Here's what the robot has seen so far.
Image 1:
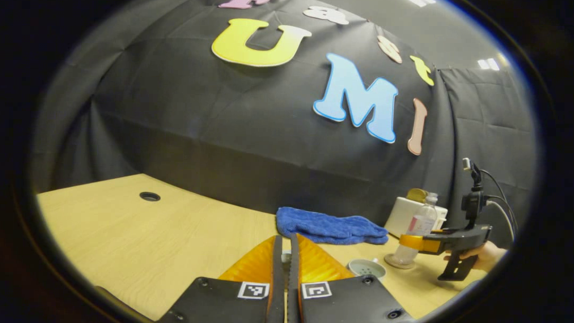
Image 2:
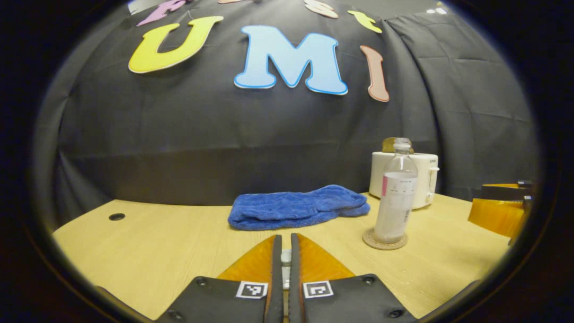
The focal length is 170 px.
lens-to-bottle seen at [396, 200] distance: 0.231 m
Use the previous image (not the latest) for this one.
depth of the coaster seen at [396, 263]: 0.273 m
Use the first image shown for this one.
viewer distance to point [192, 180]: 0.475 m
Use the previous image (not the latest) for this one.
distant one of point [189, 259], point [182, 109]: point [182, 109]
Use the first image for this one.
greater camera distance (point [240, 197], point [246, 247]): point [240, 197]
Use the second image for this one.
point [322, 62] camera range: 0.510 m
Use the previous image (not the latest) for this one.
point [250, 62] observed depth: 0.461 m
